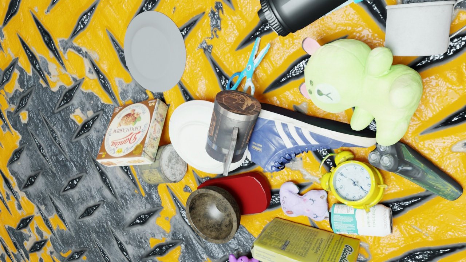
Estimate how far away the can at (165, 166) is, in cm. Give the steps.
Opposite edges: (146, 182), (179, 156)
Actual size ~ 9.8 cm
Apparent size = sqrt((179 - 146)**2 + (182 - 156)**2) = 42 px
Focal length ~ 330 px
Depth = focal length * actual size / apparent size = 330 * 9.8 / 42 = 77.0 cm
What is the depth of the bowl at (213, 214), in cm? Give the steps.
Opposite edges: (213, 186), (214, 243)
Actual size ~ 11.9 cm
Apparent size = sqrt((214 - 213)**2 + (243 - 186)**2) = 57 px
Depth = focal length * actual size / apparent size = 330 * 11.9 / 57 = 68.9 cm
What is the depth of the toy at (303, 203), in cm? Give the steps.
Opposite edges: (279, 197), (328, 205)
Actual size ~ 9.6 cm
Apparent size = sqrt((328 - 279)**2 + (205 - 197)**2) = 50 px
Depth = focal length * actual size / apparent size = 330 * 9.6 / 50 = 63.4 cm
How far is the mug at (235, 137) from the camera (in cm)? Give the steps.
Opposite edges: (253, 96), (223, 175)
Actual size ~ 14.6 cm
Apparent size = sqrt((253 - 223)**2 + (175 - 96)**2) = 85 px
Depth = focal length * actual size / apparent size = 330 * 14.6 / 85 = 56.7 cm
